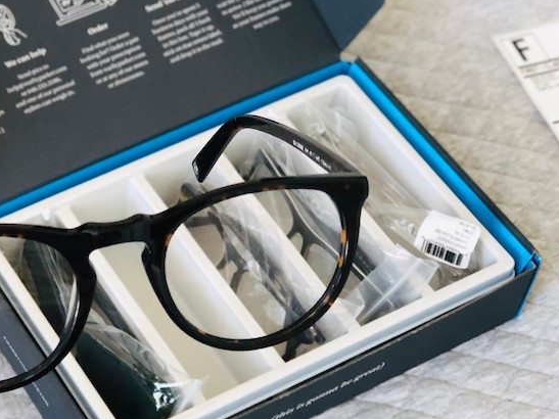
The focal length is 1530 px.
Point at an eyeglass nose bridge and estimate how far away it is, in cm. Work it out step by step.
Location: (120, 232)
Opposite edges: (80, 232), (153, 229)
Apparent span = sqrt((153 - 80)^2 + (232 - 229)^2) = 73 px
Physical span: about 1.8 cm
Distance = focal length * physical span / apparent span = 1530 * 1.8 / 73 = 37.7 cm
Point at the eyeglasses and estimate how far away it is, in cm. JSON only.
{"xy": [73, 249], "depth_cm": 37.8}
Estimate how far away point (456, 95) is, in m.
0.467
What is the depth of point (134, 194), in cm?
42.1
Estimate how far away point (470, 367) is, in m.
0.419
